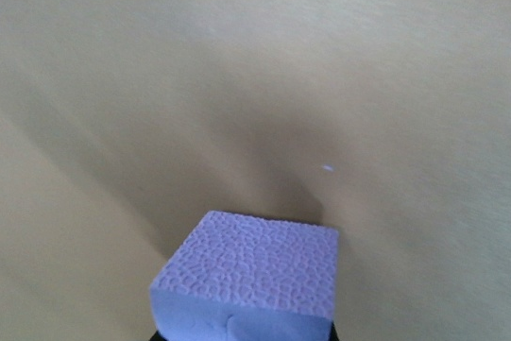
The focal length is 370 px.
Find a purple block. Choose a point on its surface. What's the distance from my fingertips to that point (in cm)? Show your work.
Where the fingertips would meet: pixel (251, 336), depth ≈ 16.4 cm
Purple block: pixel (243, 297), depth ≈ 11.6 cm
Forward = object depth - fingertip depth = 11.6 - 16.4 = -4.8 cm
Right of the fingertips ≈ 0.1 cm
Down from the fingertips ≈ -3.1 cm
Straight-line distance = sqrt(forward^2 + right^2 + down^2) = sqrt((-4.8)^2 + 0.1^2 + (-3.1)^2) = 5.7 cm
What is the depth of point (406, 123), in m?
0.148
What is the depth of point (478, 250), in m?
0.161
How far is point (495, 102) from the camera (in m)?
0.138
